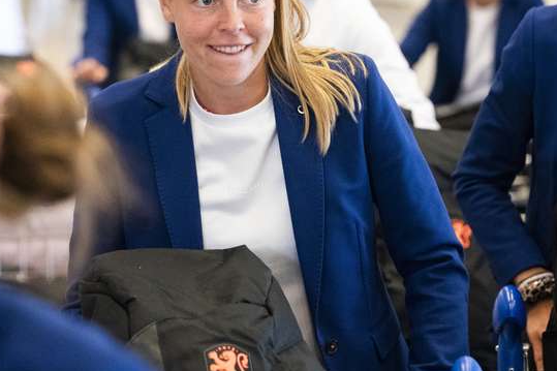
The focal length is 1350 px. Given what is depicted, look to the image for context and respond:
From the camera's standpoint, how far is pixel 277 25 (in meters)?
2.81

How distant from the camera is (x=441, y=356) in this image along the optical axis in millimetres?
2701

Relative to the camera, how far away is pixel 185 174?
277cm

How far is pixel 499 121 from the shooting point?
10.9ft

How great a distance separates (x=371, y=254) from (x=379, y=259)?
0.58m

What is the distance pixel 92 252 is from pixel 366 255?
22.0 inches

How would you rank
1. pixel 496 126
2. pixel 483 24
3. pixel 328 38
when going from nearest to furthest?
pixel 496 126 → pixel 328 38 → pixel 483 24

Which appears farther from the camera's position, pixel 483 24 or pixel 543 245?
pixel 483 24

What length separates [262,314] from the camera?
2.31 meters

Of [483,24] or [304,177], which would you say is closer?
[304,177]

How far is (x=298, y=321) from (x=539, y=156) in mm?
872

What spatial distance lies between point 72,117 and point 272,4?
4.28 ft

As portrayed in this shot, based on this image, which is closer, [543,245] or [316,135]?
[316,135]

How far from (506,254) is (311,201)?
721mm

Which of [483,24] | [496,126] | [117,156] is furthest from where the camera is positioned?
[483,24]

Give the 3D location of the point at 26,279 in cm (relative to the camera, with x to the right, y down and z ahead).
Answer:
(-69, 26, 371)

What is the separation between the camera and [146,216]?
2765 millimetres

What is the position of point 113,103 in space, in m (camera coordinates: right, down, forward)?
(-0.34, -0.17, 2.82)

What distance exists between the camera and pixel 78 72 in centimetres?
580

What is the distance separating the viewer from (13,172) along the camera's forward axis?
4.76 ft

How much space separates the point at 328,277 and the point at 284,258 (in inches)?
3.8

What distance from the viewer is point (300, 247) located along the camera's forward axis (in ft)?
8.90

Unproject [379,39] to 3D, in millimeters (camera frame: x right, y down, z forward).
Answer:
(353, -508, 4671)
